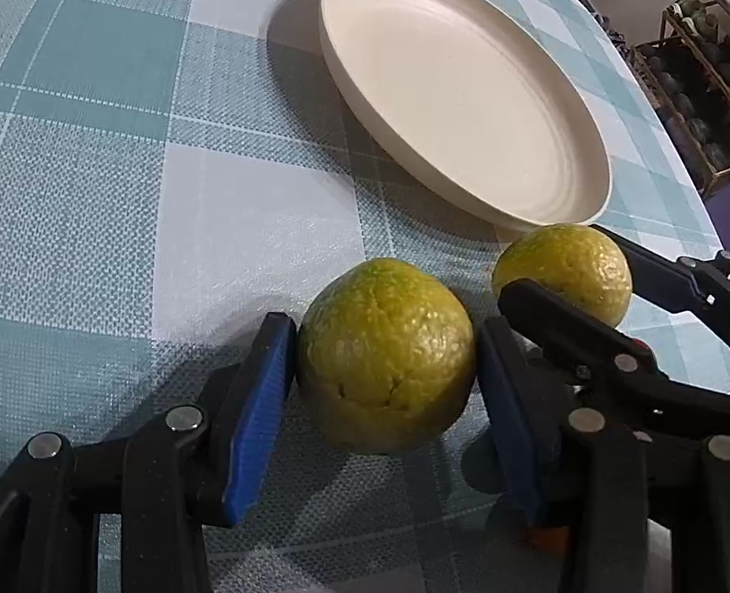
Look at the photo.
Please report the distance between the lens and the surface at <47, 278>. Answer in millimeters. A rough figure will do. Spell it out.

One hundred thirty-five millimetres

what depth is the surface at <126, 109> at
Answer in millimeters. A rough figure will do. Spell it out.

One hundred seventy-one millimetres

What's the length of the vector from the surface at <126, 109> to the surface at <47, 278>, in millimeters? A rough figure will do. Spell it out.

Eighty millimetres

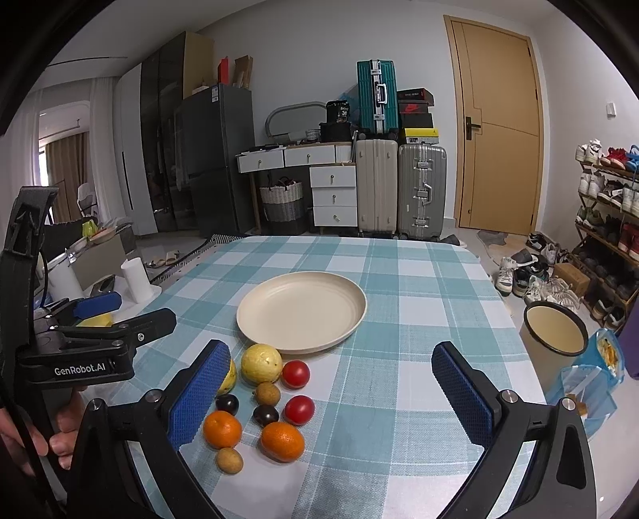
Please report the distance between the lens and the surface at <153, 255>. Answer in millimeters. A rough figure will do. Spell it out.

Two thousand two hundred seventy-one millimetres

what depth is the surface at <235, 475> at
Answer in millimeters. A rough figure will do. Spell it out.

One hundred sixty-seven millimetres

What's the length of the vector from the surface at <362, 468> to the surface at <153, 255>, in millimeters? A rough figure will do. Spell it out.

Two thousand nine hundred seventy-eight millimetres

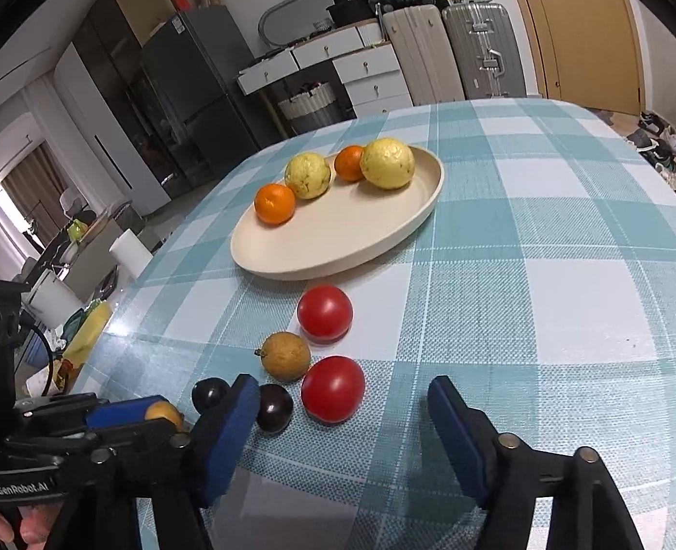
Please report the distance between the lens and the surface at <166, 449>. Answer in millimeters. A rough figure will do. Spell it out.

Sixty-four millimetres

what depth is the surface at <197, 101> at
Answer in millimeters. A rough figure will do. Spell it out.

One thousand nine hundred twenty-three millimetres

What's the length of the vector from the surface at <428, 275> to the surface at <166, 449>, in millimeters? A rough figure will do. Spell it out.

One hundred seventy-three millimetres

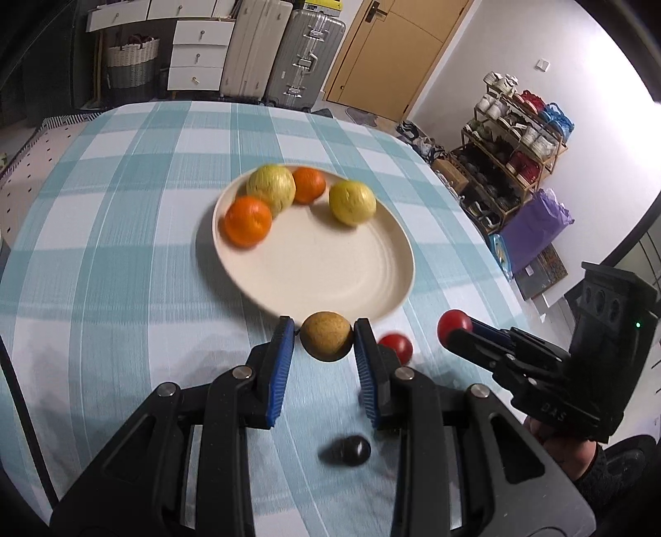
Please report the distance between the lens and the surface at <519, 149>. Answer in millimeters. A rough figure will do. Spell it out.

One thousand two hundred ninety-one millimetres

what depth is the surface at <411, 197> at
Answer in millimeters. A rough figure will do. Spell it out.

Four hundred forty-three millimetres

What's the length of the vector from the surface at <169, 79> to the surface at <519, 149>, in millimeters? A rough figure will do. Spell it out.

Two thousand five hundred thirty-six millimetres

